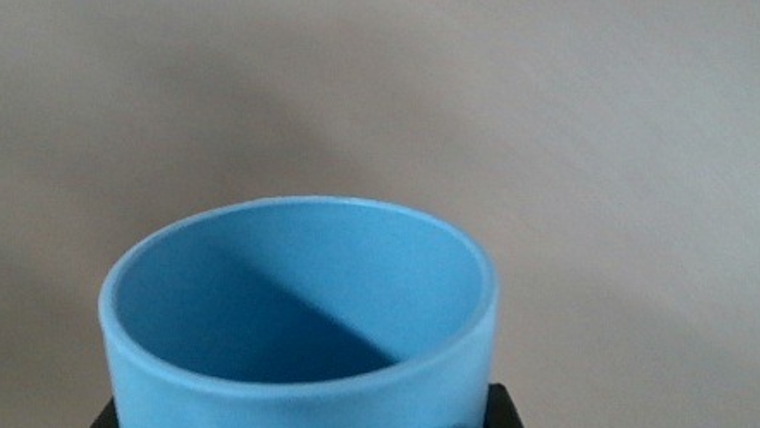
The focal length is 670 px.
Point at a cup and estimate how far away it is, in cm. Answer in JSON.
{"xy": [296, 342], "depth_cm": 17.1}
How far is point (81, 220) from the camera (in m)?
0.334
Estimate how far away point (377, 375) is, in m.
0.104
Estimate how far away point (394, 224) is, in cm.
15.9
